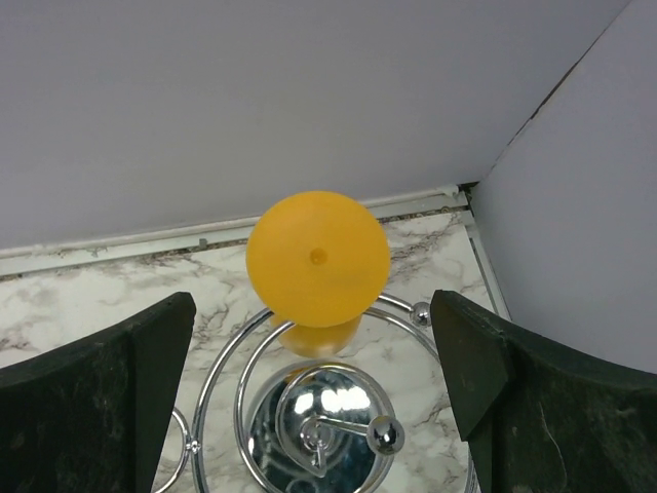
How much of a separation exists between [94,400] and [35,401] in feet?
0.060

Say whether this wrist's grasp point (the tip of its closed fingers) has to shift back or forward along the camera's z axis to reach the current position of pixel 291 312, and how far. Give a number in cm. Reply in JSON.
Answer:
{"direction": "forward", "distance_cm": 5.3}

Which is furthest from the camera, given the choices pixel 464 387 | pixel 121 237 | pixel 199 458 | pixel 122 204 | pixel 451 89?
pixel 121 237

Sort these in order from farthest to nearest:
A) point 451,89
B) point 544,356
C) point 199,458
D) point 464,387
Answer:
point 451,89, point 199,458, point 464,387, point 544,356

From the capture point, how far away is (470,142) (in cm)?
46.4

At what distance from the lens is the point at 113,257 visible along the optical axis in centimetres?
46.7

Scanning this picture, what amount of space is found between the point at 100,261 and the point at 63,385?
0.446 metres

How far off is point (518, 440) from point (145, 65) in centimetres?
30.4

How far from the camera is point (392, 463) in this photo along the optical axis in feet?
1.351

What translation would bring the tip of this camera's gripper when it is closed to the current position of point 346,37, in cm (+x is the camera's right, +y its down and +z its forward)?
(1.8, -17.1, 14.1)

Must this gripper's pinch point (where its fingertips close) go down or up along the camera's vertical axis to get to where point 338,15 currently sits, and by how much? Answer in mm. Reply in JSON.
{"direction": "up", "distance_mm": 176}

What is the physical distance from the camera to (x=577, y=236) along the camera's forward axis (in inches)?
16.05

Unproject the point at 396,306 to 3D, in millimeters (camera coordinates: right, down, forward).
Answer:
(35, 31, 216)

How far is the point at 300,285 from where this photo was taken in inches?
8.23

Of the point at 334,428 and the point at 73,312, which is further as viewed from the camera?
the point at 73,312

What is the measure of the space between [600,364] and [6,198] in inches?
18.65

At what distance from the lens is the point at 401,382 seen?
0.449m

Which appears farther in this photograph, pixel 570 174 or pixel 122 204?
pixel 122 204

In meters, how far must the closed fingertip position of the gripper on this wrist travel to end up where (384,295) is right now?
0.075

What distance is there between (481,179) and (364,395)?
33.3cm

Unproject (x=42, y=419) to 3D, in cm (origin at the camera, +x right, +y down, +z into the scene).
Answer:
(-5.0, 2.9, 6.9)

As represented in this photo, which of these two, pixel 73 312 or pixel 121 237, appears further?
pixel 121 237

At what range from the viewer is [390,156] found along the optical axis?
1.498ft

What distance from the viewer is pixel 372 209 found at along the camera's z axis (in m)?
0.528

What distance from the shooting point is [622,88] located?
1.095 feet

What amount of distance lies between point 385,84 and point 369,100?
0.021 metres

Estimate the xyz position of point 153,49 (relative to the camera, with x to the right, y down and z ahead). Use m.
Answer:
(-0.117, -0.131, 0.265)
